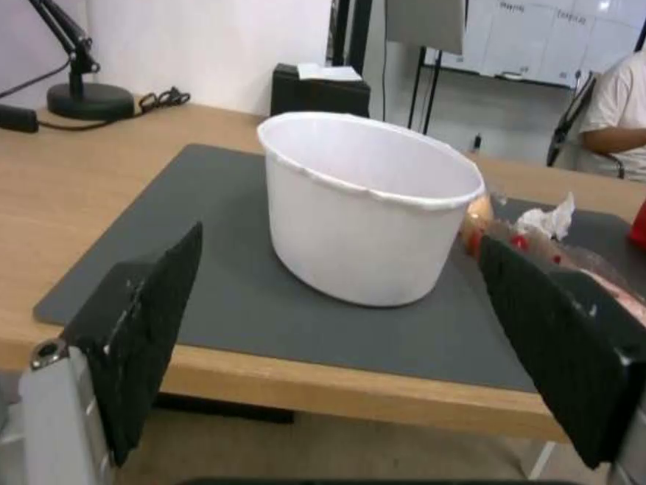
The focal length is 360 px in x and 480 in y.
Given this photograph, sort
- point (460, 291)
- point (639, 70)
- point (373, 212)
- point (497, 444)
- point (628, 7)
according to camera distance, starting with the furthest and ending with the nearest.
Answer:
point (628, 7) > point (639, 70) > point (497, 444) > point (460, 291) > point (373, 212)

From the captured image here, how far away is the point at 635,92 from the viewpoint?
5.780 feet

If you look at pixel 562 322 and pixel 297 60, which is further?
pixel 297 60

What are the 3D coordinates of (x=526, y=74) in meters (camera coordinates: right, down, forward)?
(1.505, -0.932, 2.686)

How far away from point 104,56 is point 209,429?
33.37 inches

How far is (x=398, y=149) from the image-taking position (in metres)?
0.46

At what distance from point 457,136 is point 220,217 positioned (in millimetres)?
2920

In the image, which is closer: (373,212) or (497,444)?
(373,212)

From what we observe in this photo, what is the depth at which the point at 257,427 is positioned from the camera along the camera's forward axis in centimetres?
116.2

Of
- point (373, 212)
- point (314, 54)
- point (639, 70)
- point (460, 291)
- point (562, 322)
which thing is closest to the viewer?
point (562, 322)

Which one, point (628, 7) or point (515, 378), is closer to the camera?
point (515, 378)

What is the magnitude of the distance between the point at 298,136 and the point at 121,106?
0.40 metres

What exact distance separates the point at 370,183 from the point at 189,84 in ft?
1.85

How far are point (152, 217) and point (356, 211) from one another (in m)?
0.24

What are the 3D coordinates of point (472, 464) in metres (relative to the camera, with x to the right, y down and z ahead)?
(0.507, 0.566, 1.215)

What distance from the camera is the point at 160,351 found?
0.10 meters

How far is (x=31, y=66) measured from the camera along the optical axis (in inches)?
30.33

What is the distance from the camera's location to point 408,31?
187.6 cm

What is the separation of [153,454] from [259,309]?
947 mm

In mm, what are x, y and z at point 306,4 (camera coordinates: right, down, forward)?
(-38, -396, 791)

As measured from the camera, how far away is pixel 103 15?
78.8cm

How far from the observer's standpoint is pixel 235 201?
459 millimetres

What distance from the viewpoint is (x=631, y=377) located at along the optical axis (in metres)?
0.08
